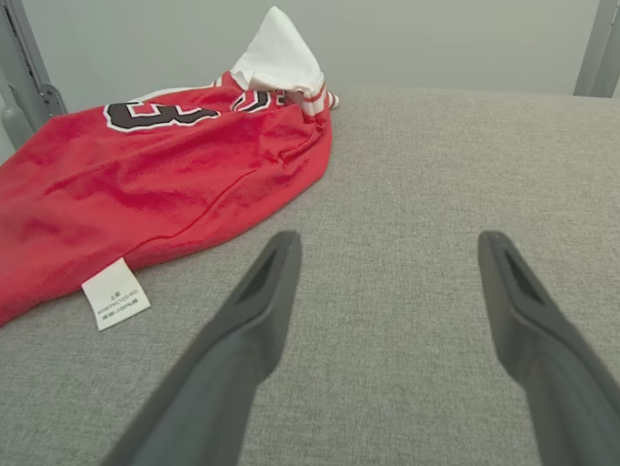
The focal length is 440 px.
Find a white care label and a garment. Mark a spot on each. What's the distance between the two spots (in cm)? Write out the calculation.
White care label: at (115, 292), depth ≈ 23.3 cm
Garment: at (151, 174), depth ≈ 27.7 cm
Gap in the image plane ≈ 6.7 cm
Depth gap = 27.7 − 23.3 = 4.4 cm
Distance = √(gap in the image plane² + depth gap²) = √(6.7² + 4.4²) = 8.0 cm
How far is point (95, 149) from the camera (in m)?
0.30
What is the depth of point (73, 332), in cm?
22.1
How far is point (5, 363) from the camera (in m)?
0.21
